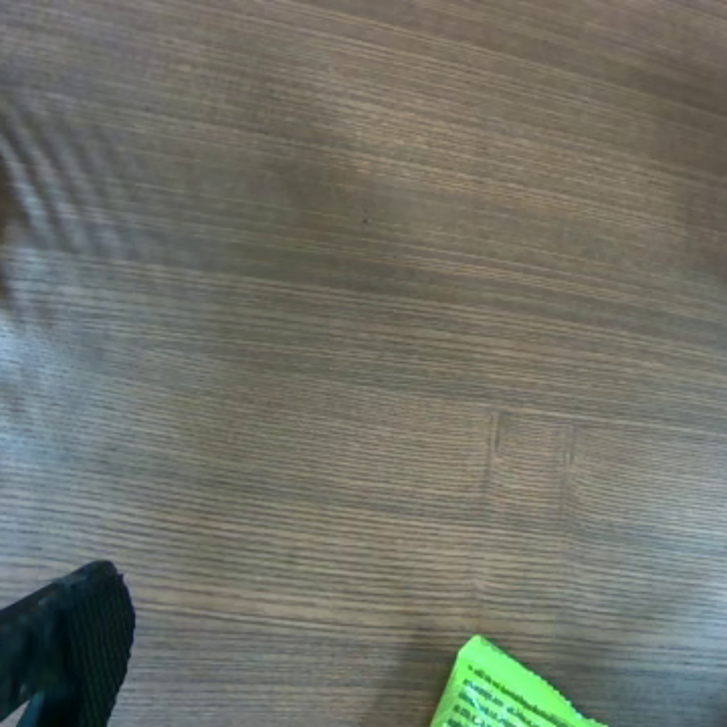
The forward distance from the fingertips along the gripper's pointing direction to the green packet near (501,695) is 3.8 in.
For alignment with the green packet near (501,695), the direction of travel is right.
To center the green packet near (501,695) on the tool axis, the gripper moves 0.6 in to the right and 5.9 in down.
